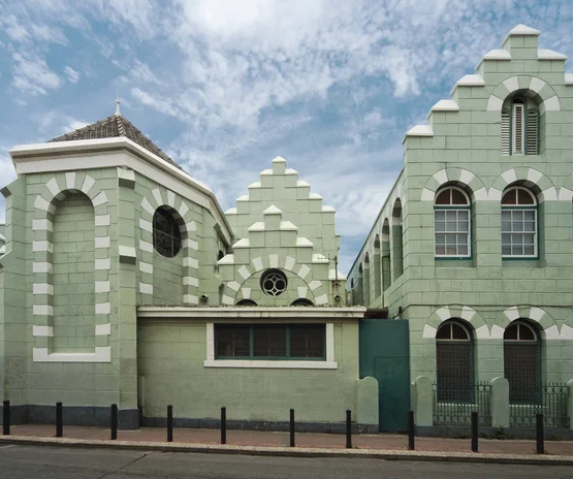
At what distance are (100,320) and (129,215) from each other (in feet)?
10.0

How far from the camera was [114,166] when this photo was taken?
54.7ft

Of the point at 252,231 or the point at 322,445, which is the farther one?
the point at 252,231

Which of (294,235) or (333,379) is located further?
(294,235)

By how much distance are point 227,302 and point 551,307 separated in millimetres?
10348

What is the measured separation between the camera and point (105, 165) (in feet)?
54.7

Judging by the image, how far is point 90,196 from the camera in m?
16.7

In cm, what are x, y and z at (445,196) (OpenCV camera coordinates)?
(466, -126, 1712)

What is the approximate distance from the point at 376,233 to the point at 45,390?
13.8 m

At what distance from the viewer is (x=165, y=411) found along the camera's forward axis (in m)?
16.4

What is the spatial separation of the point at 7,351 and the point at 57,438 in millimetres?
3611

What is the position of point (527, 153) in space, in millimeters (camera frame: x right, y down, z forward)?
(7058, -2529, 17104)

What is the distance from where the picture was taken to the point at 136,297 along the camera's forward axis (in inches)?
664

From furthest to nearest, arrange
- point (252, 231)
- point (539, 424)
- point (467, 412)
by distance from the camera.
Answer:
1. point (252, 231)
2. point (467, 412)
3. point (539, 424)

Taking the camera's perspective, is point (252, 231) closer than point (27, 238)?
No

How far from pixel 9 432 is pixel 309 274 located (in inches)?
408

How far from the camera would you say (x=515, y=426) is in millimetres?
15706

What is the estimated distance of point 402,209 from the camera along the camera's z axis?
18231 millimetres

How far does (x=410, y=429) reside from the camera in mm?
13440

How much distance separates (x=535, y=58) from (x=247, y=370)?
12197 mm

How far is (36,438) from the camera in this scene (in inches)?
556

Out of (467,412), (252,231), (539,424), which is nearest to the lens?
(539,424)

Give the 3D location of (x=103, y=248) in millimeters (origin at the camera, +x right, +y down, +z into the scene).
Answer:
(-5136, 247, 16453)
